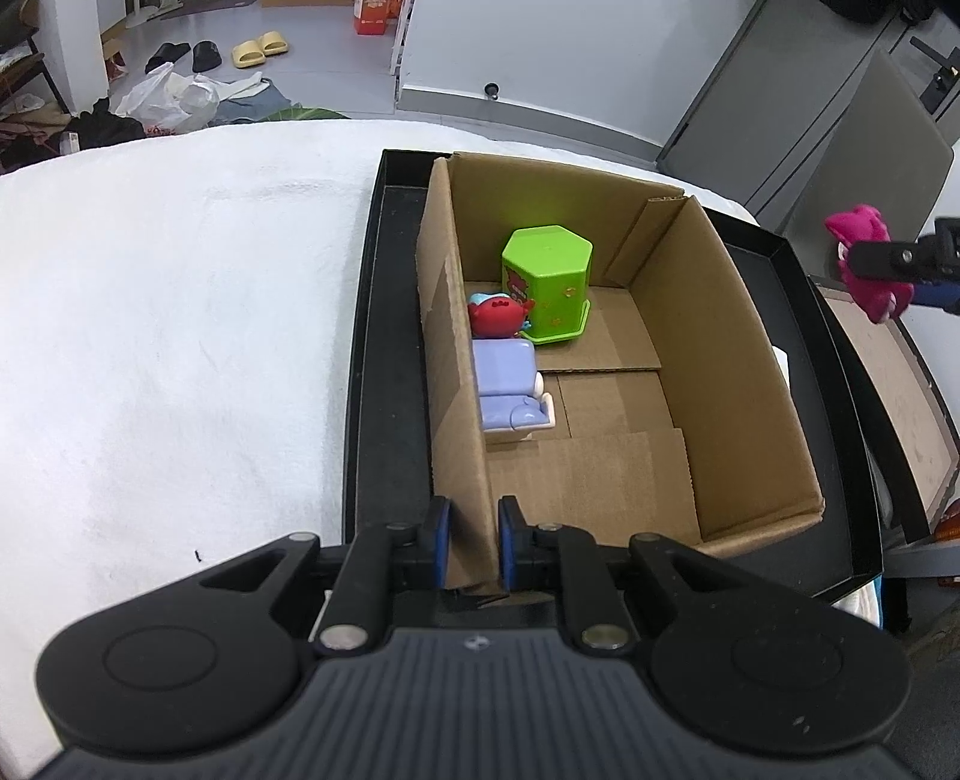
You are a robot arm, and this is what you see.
Of two statements, 'the cardboard box at pixel x=678, y=434 is left of the centre' and 'the cardboard box at pixel x=678, y=434 is right of the centre', which is false, the second or the first?
A: the first B: the second
A: the first
If air were blown at the black tray at pixel x=828, y=561 from the outside inward toward the photo's middle, which way would the black tray at pixel x=828, y=561 be pushed, right or left?
A: right B: left
B: left
